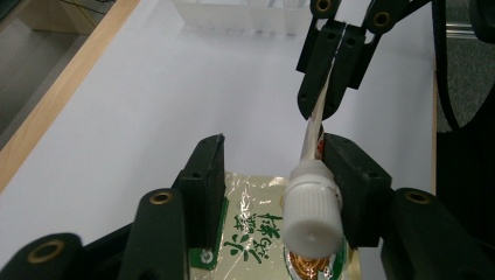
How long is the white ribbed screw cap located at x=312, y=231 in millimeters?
35 millimetres
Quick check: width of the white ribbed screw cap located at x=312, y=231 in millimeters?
17 millimetres
